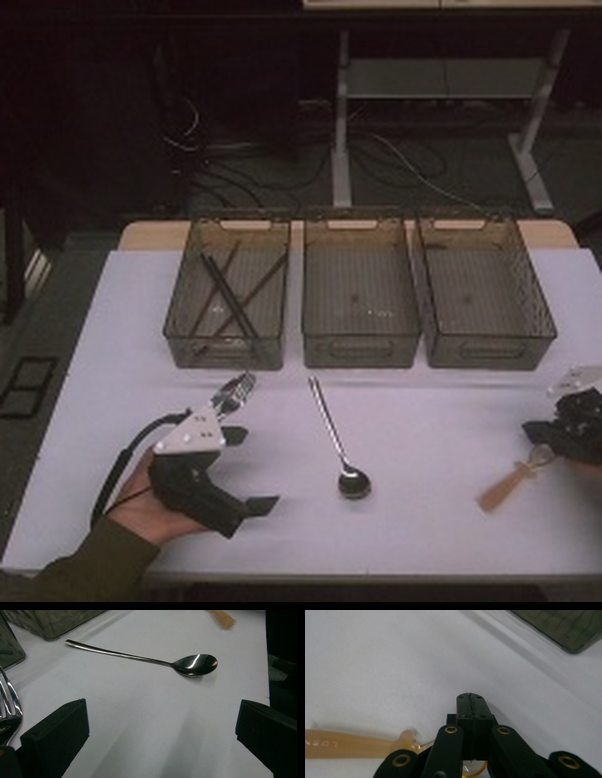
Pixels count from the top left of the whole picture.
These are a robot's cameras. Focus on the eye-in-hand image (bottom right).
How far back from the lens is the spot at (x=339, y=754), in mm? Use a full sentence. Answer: The depth at the spot at (x=339, y=754) is 106 millimetres.
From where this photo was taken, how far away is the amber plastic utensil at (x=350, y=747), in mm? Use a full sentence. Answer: The amber plastic utensil at (x=350, y=747) has a depth from the camera of 106 millimetres.
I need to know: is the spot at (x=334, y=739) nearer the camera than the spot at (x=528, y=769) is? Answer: nope
